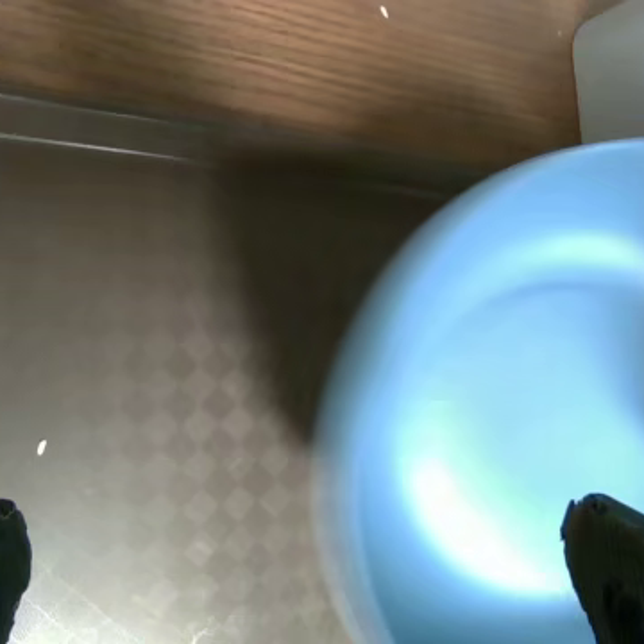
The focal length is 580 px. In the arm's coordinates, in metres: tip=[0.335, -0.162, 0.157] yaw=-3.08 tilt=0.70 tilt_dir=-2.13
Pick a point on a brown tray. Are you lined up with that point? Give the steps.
Brown tray: pixel (47, 283)
Spot straight below the gripper: (116, 435)
Offset right in the image ~ -0.029 m
Offset up in the image ~ 0.062 m
Image right, in the arm's axes = (cos(yaw), sin(yaw)) = (cos(-3.08), sin(-3.08)) = (-0.998, -0.062)
Image up, in the arm's axes = (-sin(yaw), cos(yaw)) = (0.062, -0.998)
Move = offset right * image right + offset up * image up = -0.029 * (-0.998, -0.062) + 0.062 * (0.062, -0.998) = (0.033, -0.060) m
Target = tip + move = (0.335, -0.162) + (0.033, -0.060) = (0.368, -0.222) m
Length of the move = sqrt(0.033**2 + (-0.060)**2) = 0.068 m
Lined up (within 0.02 m)? 0.068 >= 0.02, so no
